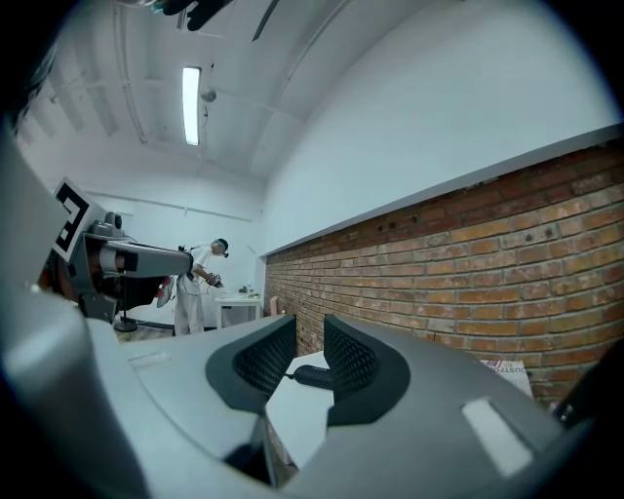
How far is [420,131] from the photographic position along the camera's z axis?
17.53 inches

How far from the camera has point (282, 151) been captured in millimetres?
2292

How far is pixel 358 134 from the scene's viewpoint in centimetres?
77.9

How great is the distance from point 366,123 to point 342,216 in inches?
24.33

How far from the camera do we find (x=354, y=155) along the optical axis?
0.80 m

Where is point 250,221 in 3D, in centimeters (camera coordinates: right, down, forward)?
(-122.2, -45.3, 281.9)

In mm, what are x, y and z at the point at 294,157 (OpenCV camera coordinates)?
(-204, -1113, 1722)

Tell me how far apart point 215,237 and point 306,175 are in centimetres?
211.2

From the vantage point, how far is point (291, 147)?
196.1 centimetres

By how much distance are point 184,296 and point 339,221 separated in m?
1.83

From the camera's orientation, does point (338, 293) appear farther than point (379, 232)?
Yes

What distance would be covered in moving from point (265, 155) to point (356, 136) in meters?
2.14

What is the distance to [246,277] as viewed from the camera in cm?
260.2

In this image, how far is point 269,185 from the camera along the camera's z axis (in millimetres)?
2726

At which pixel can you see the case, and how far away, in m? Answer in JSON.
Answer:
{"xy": [314, 377], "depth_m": 0.367}

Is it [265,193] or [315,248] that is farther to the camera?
[265,193]

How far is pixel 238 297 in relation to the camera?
193.2 centimetres

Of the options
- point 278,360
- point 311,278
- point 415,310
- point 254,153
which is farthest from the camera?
point 254,153
